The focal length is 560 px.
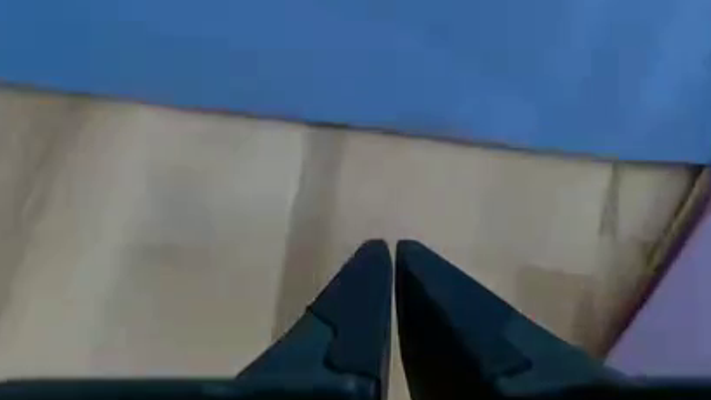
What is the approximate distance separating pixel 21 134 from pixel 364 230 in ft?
0.307

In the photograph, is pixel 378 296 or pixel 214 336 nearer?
pixel 378 296

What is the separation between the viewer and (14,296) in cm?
14.0

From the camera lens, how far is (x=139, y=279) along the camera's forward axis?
0.474 ft

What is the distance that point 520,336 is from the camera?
0.068 metres

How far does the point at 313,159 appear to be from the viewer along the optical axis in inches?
6.09

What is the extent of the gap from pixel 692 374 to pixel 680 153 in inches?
2.50

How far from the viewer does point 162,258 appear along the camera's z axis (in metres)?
0.146

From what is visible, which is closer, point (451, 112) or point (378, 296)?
point (378, 296)

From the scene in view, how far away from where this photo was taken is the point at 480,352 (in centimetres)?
6.4

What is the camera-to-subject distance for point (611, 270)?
6.44 inches

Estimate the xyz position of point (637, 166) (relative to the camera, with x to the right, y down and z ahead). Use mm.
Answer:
(84, -10, 168)

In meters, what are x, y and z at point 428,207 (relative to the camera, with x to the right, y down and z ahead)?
(0.020, 0.002, 0.158)

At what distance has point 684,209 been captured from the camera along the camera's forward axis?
0.168m

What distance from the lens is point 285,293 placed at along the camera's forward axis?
0.150m

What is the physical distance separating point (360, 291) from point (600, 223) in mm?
111

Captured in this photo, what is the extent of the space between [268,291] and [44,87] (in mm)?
80

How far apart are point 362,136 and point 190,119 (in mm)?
47

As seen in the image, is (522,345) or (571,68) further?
(571,68)

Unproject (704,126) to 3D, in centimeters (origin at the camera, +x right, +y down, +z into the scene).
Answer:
(10.7, -2.3, 17.2)

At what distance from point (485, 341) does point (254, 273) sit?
0.092 meters
